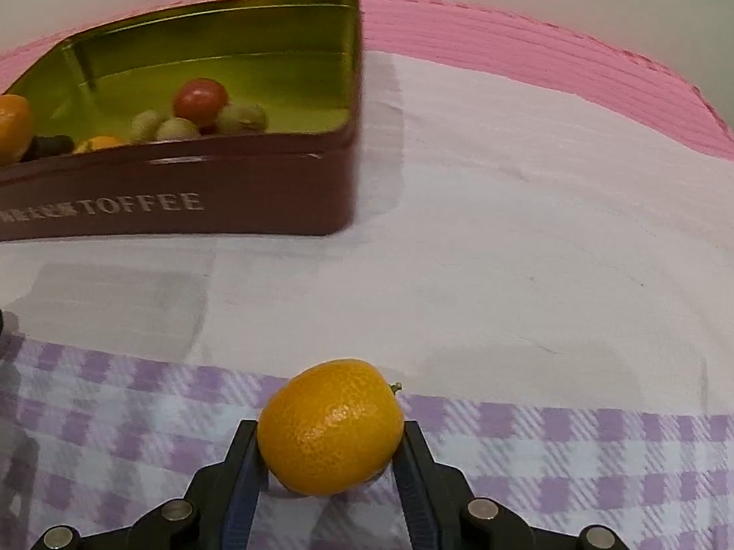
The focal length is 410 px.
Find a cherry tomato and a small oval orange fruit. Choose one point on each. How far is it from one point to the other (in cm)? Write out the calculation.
Cherry tomato: at (199, 101), depth ≈ 18.5 cm
Small oval orange fruit: at (331, 427), depth ≈ 9.8 cm
Offset in the image plane ≈ 15.9 cm
Depth offset = 18.5 − 9.8 = 8.7 cm
Distance = √(offset in the image plane² + depth offset²) = √(15.9² + 8.7²) = 18.1 cm
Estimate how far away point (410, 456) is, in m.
0.098
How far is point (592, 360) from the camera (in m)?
0.141
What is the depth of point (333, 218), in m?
0.161
